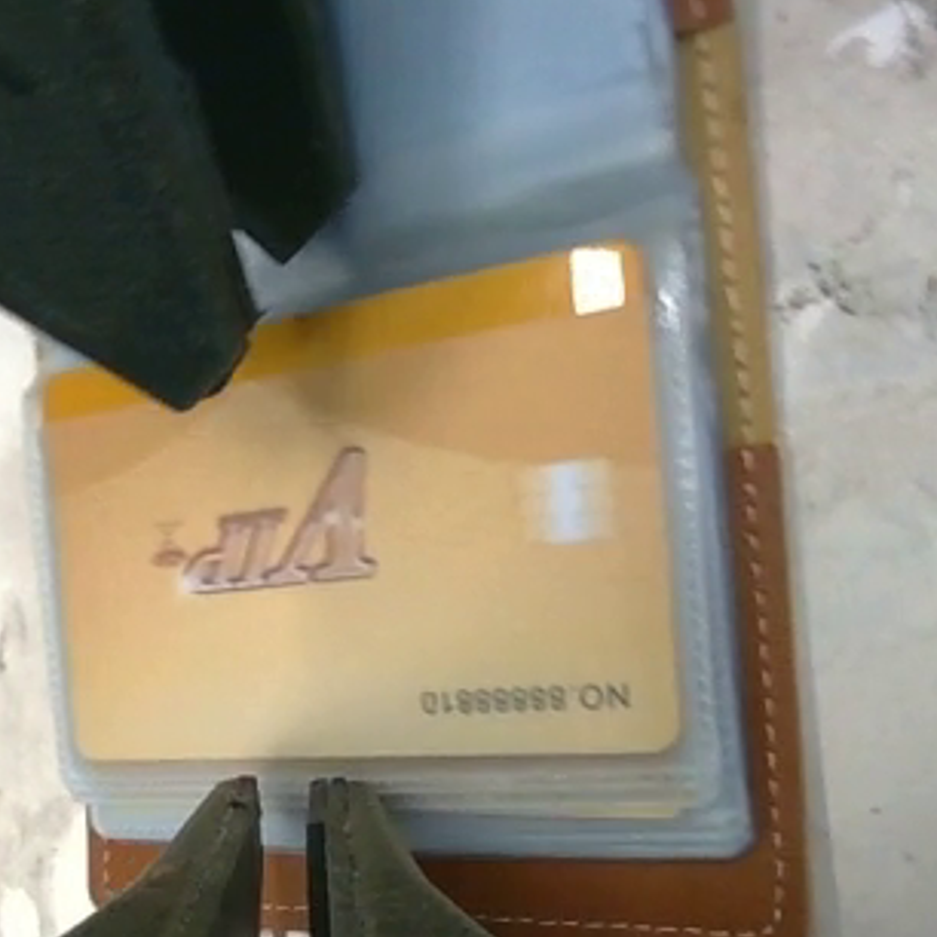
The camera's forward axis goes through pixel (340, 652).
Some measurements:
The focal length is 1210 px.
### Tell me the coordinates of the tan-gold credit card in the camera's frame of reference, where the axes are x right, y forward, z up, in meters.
(0.007, 0.142, 0.012)

